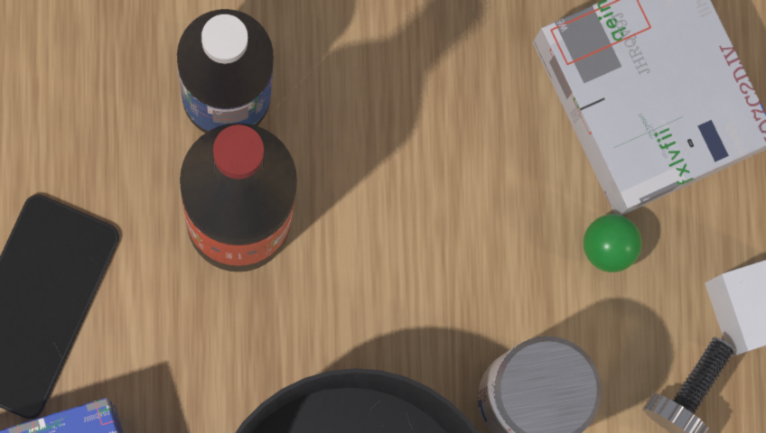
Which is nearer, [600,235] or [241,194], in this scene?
[241,194]

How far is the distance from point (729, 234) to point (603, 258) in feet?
0.359

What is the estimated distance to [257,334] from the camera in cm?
156.4

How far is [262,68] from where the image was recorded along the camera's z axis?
1.446m

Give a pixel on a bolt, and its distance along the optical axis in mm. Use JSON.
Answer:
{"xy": [690, 392], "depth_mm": 1549}

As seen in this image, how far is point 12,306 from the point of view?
154.7 cm

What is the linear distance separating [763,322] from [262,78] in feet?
1.311

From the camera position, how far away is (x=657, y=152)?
5.094 feet

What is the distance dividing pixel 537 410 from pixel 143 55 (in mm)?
400

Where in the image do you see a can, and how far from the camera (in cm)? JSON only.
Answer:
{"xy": [540, 389], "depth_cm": 146.2}

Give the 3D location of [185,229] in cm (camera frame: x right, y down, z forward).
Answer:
(-14.5, 1.0, 157.2)

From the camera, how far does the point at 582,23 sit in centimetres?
156.3

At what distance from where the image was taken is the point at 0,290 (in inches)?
60.96

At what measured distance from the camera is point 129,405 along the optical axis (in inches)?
61.05

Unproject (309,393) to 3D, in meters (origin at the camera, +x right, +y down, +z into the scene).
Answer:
(-0.053, 0.128, 1.553)

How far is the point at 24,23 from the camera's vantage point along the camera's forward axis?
1.586 meters

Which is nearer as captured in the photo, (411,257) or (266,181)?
(266,181)

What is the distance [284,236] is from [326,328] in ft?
0.304
